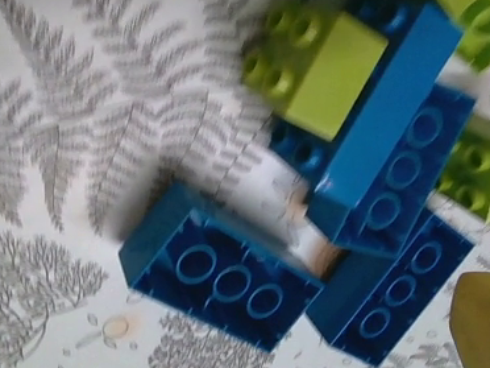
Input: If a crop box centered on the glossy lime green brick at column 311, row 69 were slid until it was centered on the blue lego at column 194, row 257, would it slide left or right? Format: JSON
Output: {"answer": "left"}
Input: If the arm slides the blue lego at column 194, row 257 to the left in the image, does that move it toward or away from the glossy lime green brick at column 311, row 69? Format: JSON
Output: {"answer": "away from"}
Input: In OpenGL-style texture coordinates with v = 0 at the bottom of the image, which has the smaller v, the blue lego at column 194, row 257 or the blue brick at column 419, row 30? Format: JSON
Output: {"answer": "the blue lego"}
